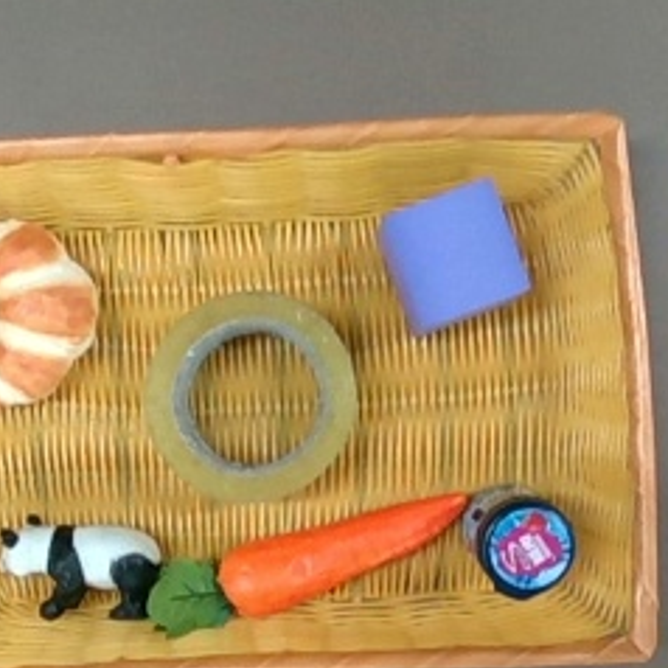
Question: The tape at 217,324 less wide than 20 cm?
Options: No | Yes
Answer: Yes

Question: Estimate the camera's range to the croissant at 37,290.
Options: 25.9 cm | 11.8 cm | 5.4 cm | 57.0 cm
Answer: 57.0 cm

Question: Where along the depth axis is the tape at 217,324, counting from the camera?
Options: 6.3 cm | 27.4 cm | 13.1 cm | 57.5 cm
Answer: 57.5 cm

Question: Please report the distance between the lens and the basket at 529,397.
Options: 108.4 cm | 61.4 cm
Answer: 61.4 cm

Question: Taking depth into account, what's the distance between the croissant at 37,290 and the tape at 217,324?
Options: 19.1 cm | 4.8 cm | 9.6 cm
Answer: 9.6 cm

